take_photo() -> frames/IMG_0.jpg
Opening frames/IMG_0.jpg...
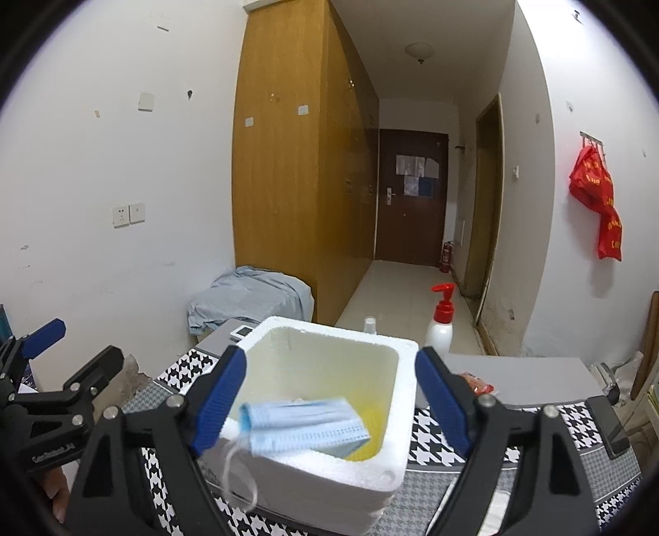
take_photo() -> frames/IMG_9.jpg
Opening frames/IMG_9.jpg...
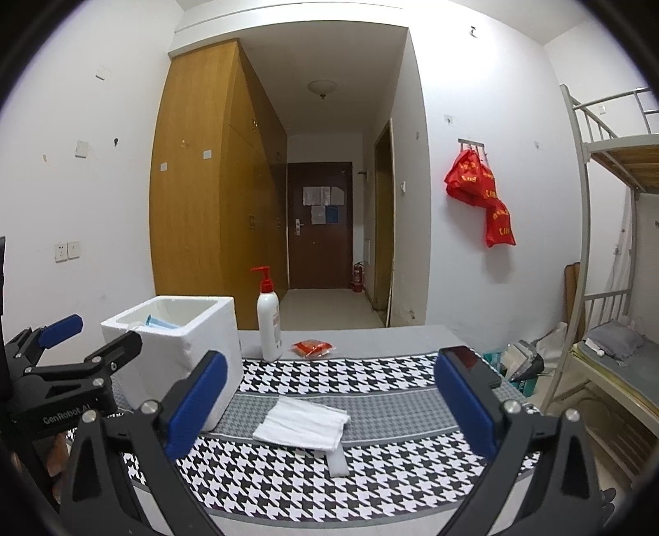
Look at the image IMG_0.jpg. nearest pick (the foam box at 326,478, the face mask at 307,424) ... The foam box.
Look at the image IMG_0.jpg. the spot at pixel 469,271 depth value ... 8.1 feet.
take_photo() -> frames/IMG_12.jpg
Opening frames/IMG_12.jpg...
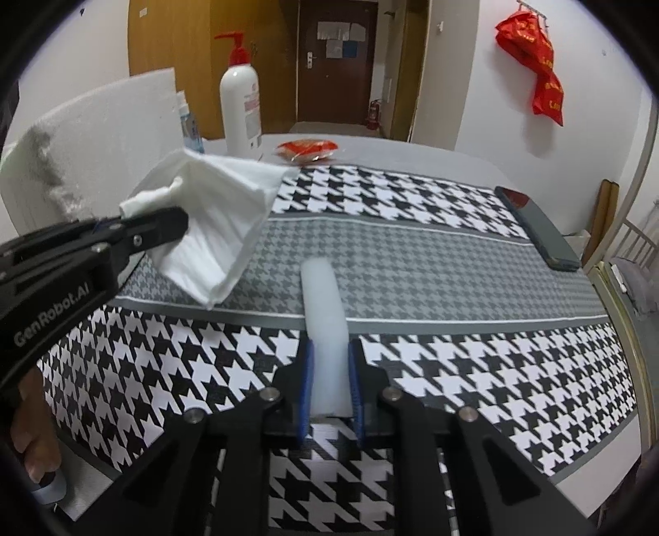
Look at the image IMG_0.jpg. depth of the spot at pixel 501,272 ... 5.1 feet.
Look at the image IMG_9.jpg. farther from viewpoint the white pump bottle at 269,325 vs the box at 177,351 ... The white pump bottle.
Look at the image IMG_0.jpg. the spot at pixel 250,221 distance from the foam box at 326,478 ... 5.0 feet.
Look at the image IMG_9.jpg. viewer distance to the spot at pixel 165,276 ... 4.9 feet.
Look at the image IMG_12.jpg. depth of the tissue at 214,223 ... 0.4 feet.
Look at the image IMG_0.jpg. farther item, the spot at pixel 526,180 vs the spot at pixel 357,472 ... The spot at pixel 526,180.
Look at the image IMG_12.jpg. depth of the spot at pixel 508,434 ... 0.3 feet.
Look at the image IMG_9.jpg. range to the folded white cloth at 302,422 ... 1.0 feet.
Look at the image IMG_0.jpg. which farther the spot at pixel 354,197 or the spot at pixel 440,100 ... The spot at pixel 440,100.
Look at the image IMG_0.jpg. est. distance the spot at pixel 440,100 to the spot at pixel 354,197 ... 7.8 feet.
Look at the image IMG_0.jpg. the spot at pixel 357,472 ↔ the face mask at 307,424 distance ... 0.2 feet.
